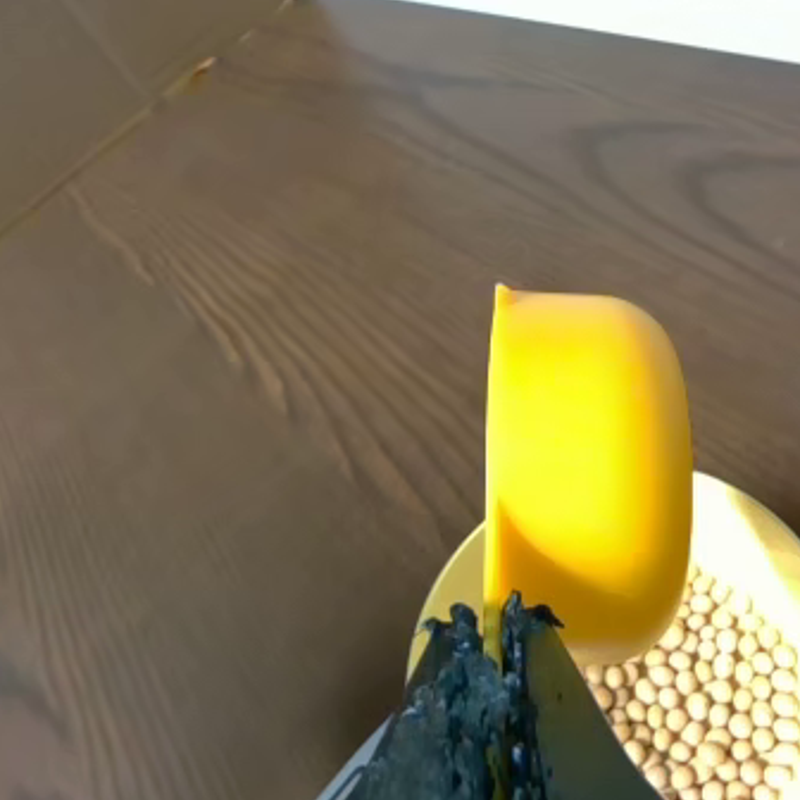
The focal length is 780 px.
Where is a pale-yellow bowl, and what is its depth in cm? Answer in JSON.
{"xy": [746, 548], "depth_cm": 22.2}
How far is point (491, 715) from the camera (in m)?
0.07
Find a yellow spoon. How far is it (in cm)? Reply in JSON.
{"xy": [586, 460], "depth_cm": 10.9}
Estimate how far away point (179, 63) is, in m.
0.80
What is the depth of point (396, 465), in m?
0.39
